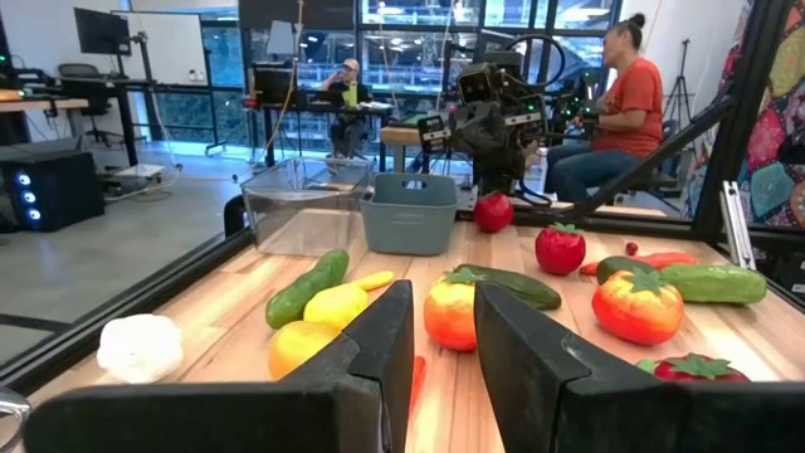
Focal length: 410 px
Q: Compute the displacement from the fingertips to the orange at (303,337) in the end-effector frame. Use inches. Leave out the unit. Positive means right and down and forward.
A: [-3.6, 5.1, 6.7]
